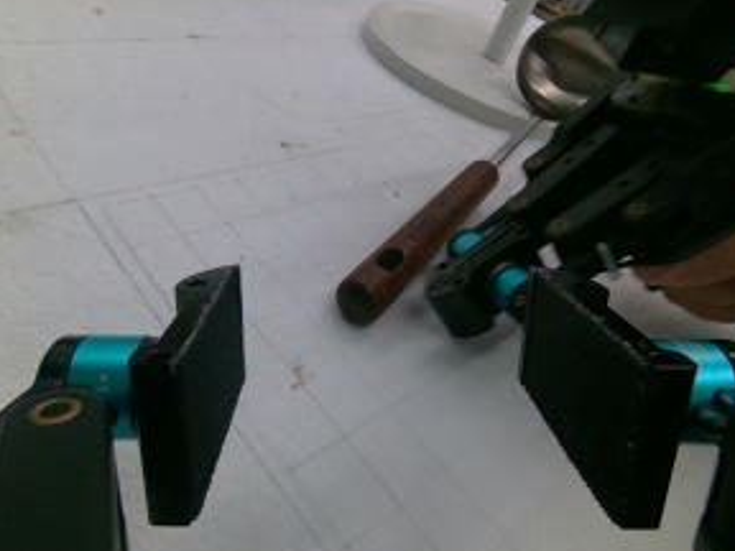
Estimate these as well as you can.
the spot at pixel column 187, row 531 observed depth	5 inches.
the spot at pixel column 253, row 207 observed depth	9 inches.
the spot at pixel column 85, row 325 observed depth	6 inches.
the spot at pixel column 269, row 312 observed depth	7 inches.
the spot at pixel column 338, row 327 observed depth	8 inches.
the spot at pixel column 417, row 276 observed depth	9 inches.
